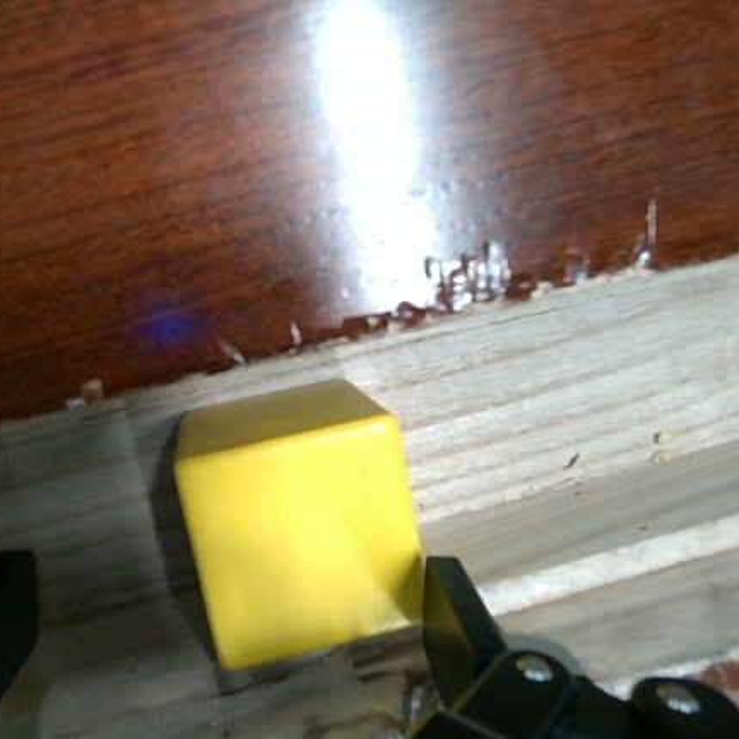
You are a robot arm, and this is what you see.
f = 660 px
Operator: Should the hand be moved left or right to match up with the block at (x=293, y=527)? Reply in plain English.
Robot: Relative to my fingers, the block at (x=293, y=527) is on my right.
